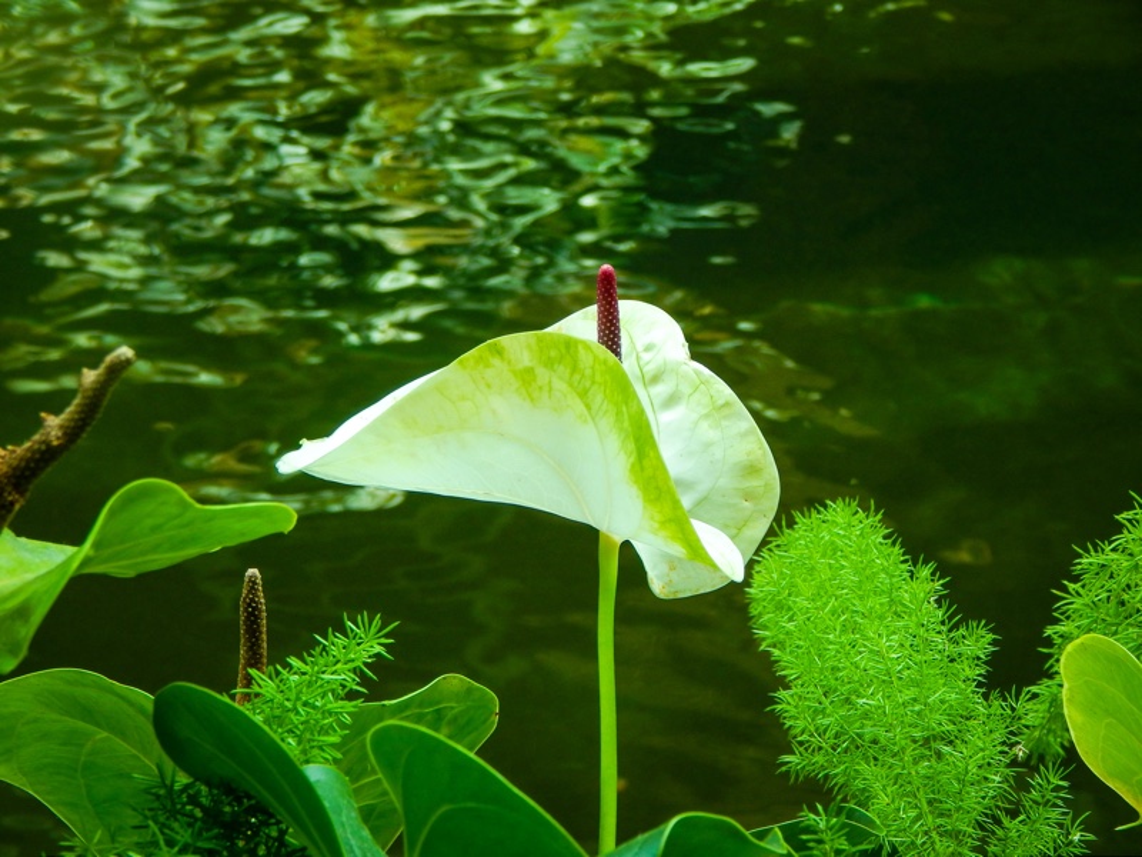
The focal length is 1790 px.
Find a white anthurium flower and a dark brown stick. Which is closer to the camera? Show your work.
White anthurium flower: at (577, 443), depth: about 46.8 cm
Dark brown stick: at (250, 633), depth: about 51.8 cm
Comparison: 46.8 < 51.8
Answer: white anthurium flower
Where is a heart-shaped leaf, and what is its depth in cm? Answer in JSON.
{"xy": [424, 710], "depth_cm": 54.0}
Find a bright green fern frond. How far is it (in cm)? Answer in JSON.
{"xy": [319, 690], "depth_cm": 50.7}
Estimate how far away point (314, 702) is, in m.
0.51
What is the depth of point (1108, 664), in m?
0.50
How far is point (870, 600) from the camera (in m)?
0.59
